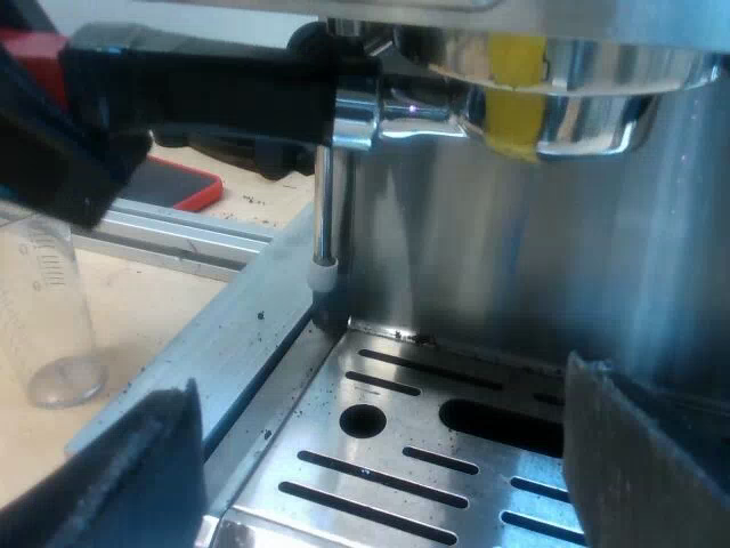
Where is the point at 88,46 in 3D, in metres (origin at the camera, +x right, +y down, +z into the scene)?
(-0.084, -0.071, 0.206)

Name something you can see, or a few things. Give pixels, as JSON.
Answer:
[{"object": "measuring glass", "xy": [51, 331]}]

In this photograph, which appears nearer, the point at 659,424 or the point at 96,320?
the point at 659,424

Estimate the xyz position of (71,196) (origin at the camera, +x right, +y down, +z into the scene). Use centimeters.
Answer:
(-8.8, -2.6, 20.2)

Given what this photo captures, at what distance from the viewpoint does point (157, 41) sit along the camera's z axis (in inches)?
8.45

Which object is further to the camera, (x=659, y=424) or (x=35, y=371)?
(x=35, y=371)

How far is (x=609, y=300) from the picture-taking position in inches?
11.24

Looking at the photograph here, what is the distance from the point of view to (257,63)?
0.211 metres

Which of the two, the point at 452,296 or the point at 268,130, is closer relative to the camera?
the point at 268,130

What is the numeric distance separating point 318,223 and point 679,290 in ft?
0.489

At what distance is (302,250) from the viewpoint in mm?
404

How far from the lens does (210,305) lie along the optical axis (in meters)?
0.357

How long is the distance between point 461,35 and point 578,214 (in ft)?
0.414

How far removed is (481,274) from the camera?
0.299 m

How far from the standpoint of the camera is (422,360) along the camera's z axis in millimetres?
314

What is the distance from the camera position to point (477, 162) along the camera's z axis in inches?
10.84

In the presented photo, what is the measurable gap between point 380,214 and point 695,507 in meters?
0.232

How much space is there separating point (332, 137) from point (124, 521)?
0.525 ft
